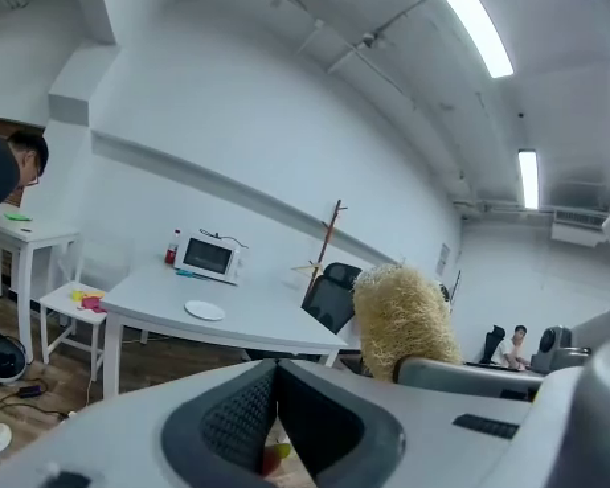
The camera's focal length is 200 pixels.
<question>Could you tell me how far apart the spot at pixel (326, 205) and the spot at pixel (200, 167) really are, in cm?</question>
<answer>116.8 cm</answer>
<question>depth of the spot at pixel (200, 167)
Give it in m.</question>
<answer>1.340 m</answer>
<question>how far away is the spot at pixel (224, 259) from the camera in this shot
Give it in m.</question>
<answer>1.153 m</answer>
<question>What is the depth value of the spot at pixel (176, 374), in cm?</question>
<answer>107.9 cm</answer>
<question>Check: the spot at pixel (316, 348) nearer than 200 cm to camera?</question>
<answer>yes</answer>
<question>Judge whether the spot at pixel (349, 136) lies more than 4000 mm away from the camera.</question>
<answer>no</answer>
